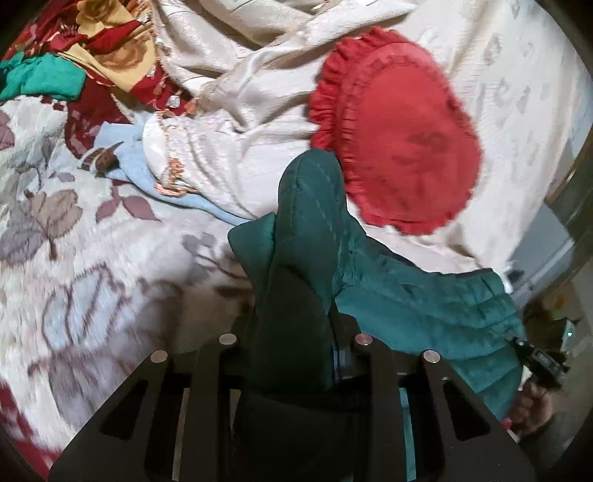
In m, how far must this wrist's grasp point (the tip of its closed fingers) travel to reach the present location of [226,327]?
0.074

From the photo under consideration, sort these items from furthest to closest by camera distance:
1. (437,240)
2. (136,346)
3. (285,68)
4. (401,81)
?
(437,240)
(285,68)
(401,81)
(136,346)

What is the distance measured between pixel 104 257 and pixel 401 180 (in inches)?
16.97

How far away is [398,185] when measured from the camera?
36.8cm

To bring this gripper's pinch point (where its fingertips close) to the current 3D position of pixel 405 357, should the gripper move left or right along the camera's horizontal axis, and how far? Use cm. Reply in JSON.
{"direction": "right", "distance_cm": 4.2}

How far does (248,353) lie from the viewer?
7.4cm

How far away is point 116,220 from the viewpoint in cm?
17.9

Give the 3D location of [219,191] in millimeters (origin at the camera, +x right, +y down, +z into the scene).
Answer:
(-84, -58, 244)

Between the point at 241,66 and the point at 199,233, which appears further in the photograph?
the point at 241,66

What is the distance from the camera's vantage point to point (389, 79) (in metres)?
0.266

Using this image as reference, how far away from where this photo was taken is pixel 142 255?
0.546ft

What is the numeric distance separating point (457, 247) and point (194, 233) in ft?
2.077

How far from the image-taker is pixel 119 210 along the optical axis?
0.189m

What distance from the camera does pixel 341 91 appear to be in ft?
0.976

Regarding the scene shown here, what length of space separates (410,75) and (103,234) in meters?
0.462

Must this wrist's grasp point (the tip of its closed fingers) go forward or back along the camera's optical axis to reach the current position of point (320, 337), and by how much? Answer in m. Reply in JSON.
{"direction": "back", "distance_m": 0.055}

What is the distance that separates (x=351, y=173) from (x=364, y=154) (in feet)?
0.142

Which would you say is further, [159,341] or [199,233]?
[199,233]

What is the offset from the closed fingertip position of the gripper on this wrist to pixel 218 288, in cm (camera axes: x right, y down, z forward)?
(-6.7, 0.5, 6.1)

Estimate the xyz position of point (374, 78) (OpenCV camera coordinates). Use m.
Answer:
(0.123, -0.253, 0.268)

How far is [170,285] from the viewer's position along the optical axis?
0.514ft

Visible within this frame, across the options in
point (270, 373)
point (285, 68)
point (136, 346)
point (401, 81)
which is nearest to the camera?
point (270, 373)

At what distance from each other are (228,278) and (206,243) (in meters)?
0.045

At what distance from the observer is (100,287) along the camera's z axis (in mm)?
129

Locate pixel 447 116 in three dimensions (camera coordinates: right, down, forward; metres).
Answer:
(0.271, -0.225, 0.292)

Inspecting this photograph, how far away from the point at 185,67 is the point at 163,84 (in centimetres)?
5.1
